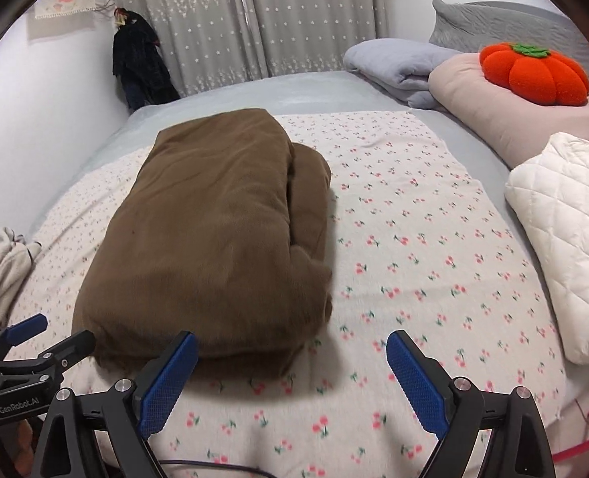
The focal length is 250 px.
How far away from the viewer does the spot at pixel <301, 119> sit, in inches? That's 23.6 in.
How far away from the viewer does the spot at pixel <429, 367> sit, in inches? That's 2.9 in.
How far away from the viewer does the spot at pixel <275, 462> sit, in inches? That's 5.2 in.
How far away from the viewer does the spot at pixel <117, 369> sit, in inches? That's 7.9 in.
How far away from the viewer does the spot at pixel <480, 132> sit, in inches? That's 18.2 in.
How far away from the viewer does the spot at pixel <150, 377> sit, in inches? That's 2.7 in.
